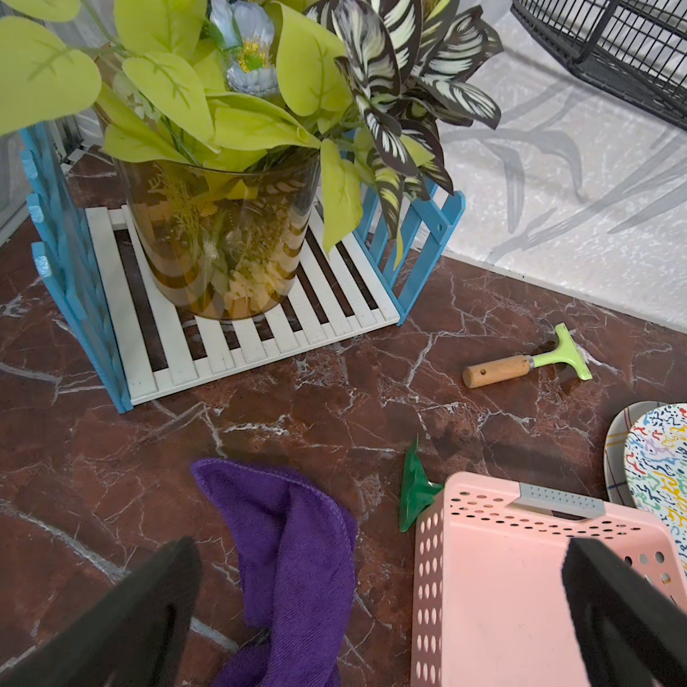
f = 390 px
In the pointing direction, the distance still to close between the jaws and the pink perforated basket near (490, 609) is 13 centimetres.
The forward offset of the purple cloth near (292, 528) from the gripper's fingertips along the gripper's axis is 14 centimetres.
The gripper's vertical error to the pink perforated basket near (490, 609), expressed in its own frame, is 25 centimetres down.
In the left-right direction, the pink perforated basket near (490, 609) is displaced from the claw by 9 centimetres right.
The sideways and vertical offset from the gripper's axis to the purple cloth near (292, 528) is 7 centimetres left and 16 centimetres down.
